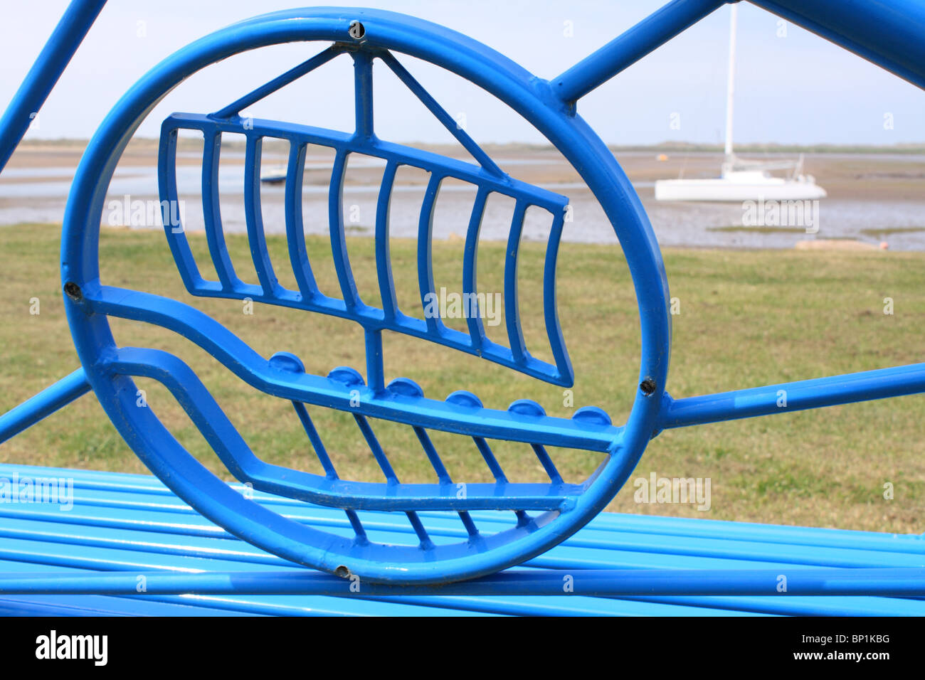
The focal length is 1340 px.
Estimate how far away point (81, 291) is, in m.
0.936
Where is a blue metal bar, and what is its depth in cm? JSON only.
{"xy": [342, 393], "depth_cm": 93.3}
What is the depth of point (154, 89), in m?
0.925
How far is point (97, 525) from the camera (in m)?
1.017
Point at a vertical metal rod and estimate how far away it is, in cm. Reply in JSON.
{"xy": [363, 92], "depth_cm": 92.1}
